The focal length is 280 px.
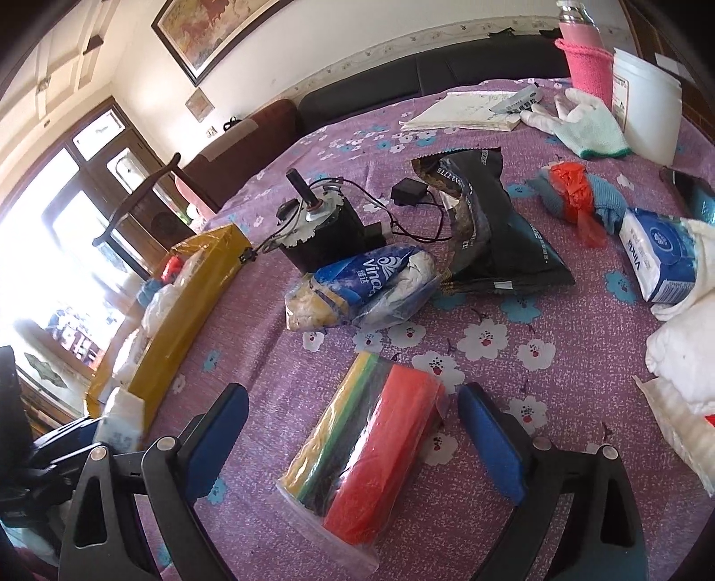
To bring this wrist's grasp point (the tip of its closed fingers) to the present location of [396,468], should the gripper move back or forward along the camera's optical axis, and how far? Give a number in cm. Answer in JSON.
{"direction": "back", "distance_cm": 3.7}

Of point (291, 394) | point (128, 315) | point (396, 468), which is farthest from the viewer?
point (128, 315)

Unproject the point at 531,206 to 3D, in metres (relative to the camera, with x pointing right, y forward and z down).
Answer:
(0.128, 0.157, -0.073)

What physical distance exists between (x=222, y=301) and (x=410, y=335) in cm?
21.4

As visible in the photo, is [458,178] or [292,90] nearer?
[458,178]

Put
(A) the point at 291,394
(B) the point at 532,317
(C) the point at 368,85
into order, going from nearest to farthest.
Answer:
(B) the point at 532,317, (A) the point at 291,394, (C) the point at 368,85

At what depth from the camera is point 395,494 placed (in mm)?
91

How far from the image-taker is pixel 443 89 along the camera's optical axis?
0.93 meters

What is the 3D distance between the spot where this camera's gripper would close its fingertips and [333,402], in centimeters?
1.5

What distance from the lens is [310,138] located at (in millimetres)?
612

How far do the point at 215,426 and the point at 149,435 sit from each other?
212 mm

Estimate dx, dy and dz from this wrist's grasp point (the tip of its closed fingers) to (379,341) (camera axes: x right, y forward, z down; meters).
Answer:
(0.013, 0.025, -0.018)

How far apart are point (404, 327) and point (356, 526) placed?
0.346 ft

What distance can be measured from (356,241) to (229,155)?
150.1 cm

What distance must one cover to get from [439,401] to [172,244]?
3.326ft

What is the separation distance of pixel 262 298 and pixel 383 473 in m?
0.18

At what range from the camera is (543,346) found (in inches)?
4.16

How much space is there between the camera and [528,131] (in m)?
0.22

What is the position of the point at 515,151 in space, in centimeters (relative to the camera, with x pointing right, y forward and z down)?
(16.1, 20.4, -15.6)

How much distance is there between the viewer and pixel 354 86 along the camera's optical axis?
1157 millimetres

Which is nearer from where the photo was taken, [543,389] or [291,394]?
[543,389]

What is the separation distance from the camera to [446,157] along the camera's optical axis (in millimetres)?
168

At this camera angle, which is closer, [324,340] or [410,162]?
[324,340]

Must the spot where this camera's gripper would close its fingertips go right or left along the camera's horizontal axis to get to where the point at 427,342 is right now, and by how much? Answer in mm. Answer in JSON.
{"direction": "right", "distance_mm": 37}

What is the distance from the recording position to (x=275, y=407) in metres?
0.16

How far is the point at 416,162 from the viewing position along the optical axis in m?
0.18

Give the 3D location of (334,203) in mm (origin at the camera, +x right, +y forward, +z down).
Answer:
(-13, 169, -68)
